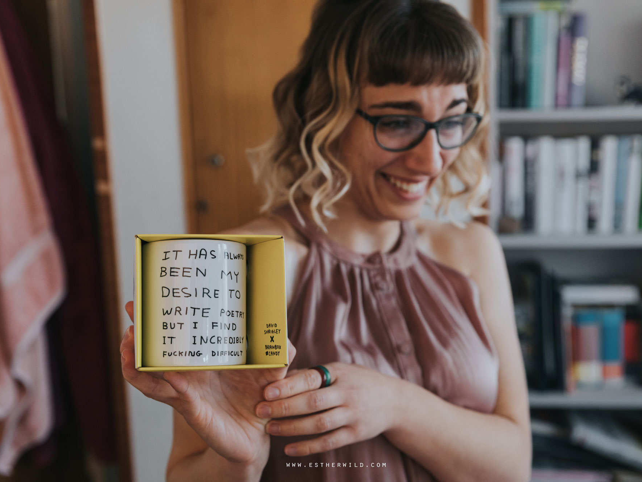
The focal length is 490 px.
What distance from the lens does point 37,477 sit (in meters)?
1.31

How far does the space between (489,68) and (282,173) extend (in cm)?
58

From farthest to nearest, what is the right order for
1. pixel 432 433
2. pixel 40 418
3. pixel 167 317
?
1. pixel 40 418
2. pixel 432 433
3. pixel 167 317

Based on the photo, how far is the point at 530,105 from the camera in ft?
3.95

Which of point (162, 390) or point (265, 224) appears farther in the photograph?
point (265, 224)

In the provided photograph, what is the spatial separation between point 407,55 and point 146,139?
511 mm

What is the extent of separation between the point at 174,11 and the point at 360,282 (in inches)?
21.9

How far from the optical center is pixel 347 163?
77cm

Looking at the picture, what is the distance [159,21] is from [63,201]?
528 millimetres

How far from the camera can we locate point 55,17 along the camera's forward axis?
4.12 ft

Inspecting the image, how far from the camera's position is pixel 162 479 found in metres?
0.84

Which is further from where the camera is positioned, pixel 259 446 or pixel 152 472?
pixel 152 472

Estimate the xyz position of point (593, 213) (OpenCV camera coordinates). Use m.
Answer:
(0.70, -0.07, 1.23)

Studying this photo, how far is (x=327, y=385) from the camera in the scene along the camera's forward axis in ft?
1.92

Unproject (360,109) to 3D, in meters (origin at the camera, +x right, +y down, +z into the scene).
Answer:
(0.06, -0.20, 0.72)

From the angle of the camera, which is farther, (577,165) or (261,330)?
(577,165)

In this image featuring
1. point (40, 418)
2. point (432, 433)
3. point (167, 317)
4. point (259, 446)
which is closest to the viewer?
point (167, 317)

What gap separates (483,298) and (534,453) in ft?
2.14

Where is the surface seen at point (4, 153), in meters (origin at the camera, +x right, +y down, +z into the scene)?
(-0.67, -0.19, 1.06)

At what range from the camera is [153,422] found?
3.29ft

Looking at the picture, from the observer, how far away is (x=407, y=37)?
0.68m

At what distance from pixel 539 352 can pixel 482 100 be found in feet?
2.48

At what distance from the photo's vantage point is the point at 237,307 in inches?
17.0
